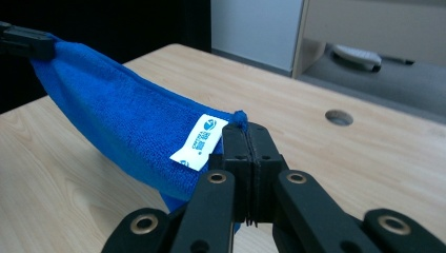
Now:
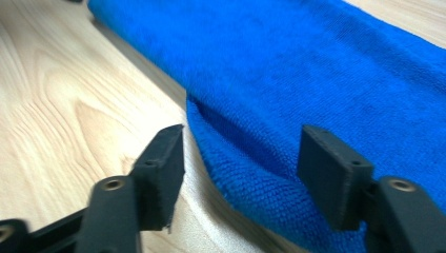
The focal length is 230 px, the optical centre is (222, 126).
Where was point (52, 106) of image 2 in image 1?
[77, 210]
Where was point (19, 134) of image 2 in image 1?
[64, 227]
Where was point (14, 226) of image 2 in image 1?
on the gripper
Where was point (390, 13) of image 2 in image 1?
[265, 112]
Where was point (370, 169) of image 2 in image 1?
on the gripper
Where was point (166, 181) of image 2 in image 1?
on the gripper
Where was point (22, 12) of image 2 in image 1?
[54, 156]
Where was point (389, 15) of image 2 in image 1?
[264, 114]
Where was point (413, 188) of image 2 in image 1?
on the gripper
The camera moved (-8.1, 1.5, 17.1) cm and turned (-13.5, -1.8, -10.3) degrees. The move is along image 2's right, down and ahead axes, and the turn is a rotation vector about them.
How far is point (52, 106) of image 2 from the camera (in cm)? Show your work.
In image 1: (77, 210)
Lens distortion: small
With the camera's turn undone = (77, 210) rotated by (13.5, 1.8, 10.3) degrees = (86, 127)
Shift in x = 86 - 52 = 34 px
Pixels from centre = 86 - 222 = -136 px
Depth = (focal length × move right - pixels from centre × move ahead) / shift = (230 × (-8.1) - (-136) × 17.1) / 34 = (-1863 - (-2325.6)) / 34 = 462.6 / 34 = 13.6 cm
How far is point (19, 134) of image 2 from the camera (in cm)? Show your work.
In image 1: (64, 227)
Lens distortion: small
With the camera's turn undone = (64, 227) rotated by (13.5, 1.8, 10.3) degrees = (73, 140)
Shift in x = 73 - 19 = 54 px
Pixels from centre = 73 - 222 = -149 px
Depth = (focal length × move right - pixels from centre × move ahead) / shift = (230 × (-8.1) - (-149) × 17.1) / 54 = (-1863 - (-2547.9)) / 54 = 684.9 / 54 = 12.7 cm
